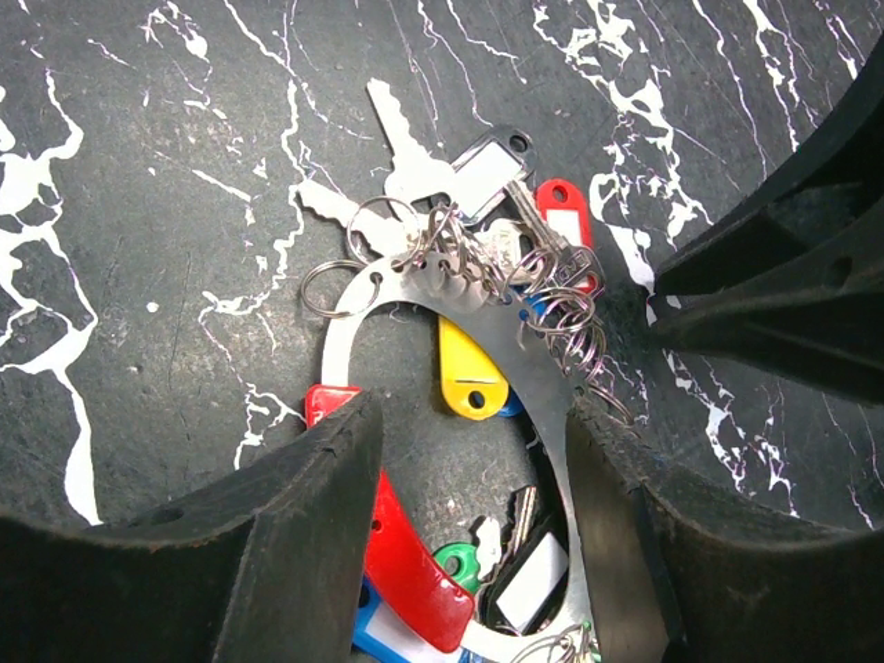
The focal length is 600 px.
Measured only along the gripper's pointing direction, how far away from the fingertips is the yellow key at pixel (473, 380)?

28 millimeters

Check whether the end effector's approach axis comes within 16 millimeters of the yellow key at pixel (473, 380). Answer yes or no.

no

